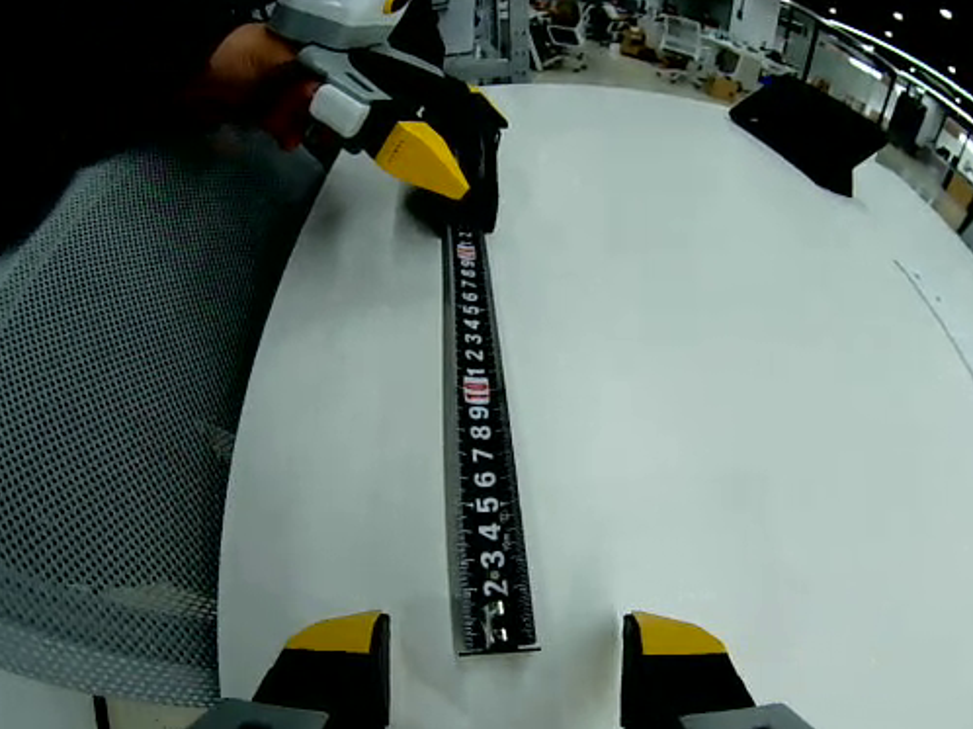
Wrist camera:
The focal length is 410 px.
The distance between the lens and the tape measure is 13 centimeters.
